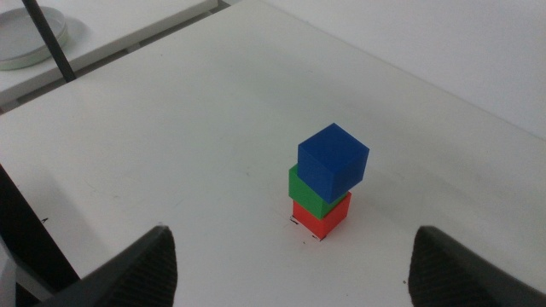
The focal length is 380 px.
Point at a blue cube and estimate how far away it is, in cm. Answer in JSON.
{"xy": [333, 153], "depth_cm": 37.9}
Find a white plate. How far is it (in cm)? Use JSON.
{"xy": [23, 49], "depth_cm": 71.0}
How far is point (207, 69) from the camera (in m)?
0.71
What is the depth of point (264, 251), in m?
0.46
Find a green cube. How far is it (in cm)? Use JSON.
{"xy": [302, 193], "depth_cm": 43.5}
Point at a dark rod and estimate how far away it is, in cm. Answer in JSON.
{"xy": [61, 65], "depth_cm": 66.2}
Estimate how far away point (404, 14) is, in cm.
62.6
